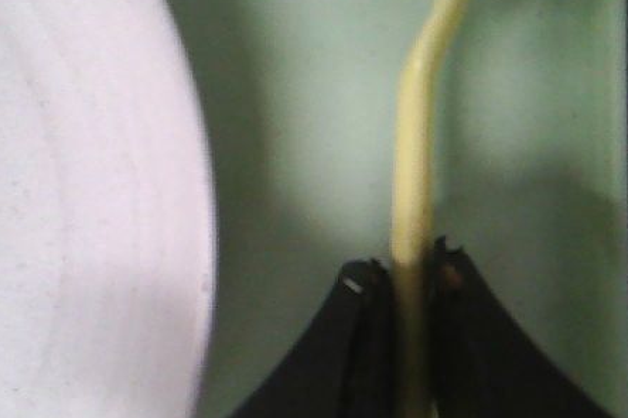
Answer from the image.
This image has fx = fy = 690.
Operator: The distance from the gripper fingertips to the plate at column 81, row 240 is what? (Unit: centimeters) A rough figure will do. Use a full sentence.
Robot: The gap from the gripper tips to the plate at column 81, row 240 is around 7 cm.
